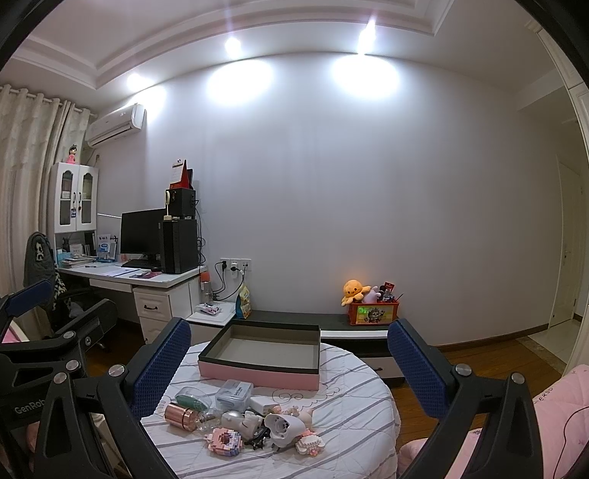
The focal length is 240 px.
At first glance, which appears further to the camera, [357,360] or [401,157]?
[401,157]

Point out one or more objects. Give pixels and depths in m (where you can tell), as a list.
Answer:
- clear plastic case (234, 393)
- rose-gold cylinder (181, 416): 0.282 m
- white sharpener-like toy (286, 427): 0.282 m
- striped cloth (353, 405): 0.370 m

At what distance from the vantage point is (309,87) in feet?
5.26

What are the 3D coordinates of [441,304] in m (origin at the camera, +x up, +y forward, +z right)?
(-0.499, 1.559, 1.179)

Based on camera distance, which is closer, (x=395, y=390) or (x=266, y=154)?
(x=395, y=390)

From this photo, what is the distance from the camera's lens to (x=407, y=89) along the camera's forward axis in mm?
1520

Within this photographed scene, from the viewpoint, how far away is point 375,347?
1269mm

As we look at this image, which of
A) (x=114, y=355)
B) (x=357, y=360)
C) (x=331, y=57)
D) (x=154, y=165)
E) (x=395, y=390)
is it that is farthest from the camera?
(x=154, y=165)

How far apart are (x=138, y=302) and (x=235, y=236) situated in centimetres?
84.3

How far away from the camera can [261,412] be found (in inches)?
13.15

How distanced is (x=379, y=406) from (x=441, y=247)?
1543 millimetres

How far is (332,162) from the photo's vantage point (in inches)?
63.33

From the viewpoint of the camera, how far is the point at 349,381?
453mm

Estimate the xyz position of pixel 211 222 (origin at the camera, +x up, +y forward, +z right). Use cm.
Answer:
(13.5, 171.3, -62.9)

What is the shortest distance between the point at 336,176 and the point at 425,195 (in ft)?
2.25

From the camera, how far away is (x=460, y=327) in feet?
5.07

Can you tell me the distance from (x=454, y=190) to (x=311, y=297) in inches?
55.09

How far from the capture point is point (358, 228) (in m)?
1.61
